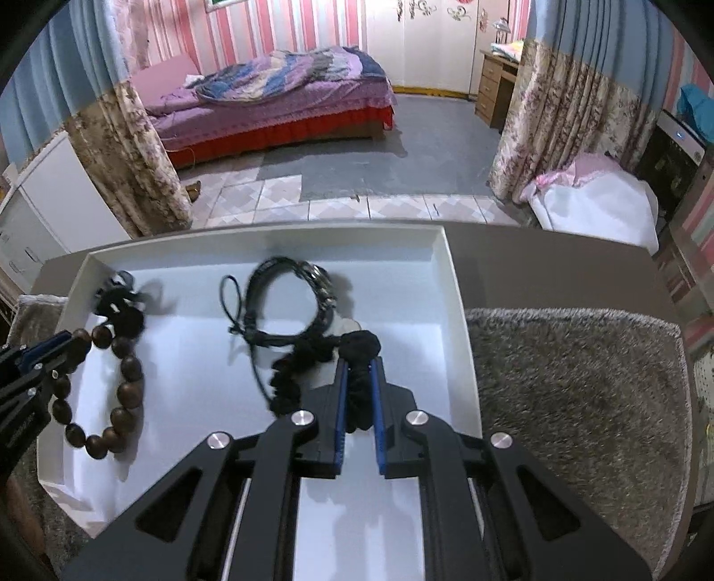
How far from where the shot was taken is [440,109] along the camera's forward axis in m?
2.24

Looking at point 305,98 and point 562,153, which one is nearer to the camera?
point 562,153

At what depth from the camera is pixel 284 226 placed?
0.17m

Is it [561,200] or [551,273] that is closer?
[551,273]

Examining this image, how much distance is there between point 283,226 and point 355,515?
0.18m

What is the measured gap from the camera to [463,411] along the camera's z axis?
0.12 metres

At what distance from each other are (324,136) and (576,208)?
5.306 feet

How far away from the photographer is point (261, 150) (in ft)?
5.86

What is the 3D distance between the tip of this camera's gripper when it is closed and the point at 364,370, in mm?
10

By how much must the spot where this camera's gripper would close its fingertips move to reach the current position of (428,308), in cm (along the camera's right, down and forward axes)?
(4.5, -2.7, 4.7)

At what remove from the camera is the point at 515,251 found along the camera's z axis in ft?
0.70

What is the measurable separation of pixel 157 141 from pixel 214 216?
1.908 ft

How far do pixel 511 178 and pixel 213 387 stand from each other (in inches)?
61.25

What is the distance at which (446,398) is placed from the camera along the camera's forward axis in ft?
0.47

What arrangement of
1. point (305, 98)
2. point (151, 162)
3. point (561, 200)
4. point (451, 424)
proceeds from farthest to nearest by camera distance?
1. point (305, 98)
2. point (151, 162)
3. point (561, 200)
4. point (451, 424)

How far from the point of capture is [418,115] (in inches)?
83.32

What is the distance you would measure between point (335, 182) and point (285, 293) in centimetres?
147.4

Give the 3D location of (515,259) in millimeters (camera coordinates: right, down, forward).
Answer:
(135, -29, 206)

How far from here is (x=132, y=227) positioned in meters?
1.03

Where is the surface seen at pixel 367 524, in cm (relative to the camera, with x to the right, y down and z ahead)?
(0.5, 12.3, 10.9)

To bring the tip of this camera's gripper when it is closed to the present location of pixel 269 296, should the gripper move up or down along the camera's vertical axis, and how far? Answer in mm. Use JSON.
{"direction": "up", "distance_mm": 35}

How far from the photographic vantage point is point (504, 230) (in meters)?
0.23

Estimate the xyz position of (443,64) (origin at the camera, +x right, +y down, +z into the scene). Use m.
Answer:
(0.978, -2.594, 2.180)

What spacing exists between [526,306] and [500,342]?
4.1 centimetres

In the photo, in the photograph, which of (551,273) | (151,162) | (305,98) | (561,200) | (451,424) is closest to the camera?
(451,424)

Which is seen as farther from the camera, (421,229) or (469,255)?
(469,255)

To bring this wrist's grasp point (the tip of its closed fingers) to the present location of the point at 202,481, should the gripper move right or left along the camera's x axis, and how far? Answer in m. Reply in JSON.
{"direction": "left", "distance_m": 0.041}
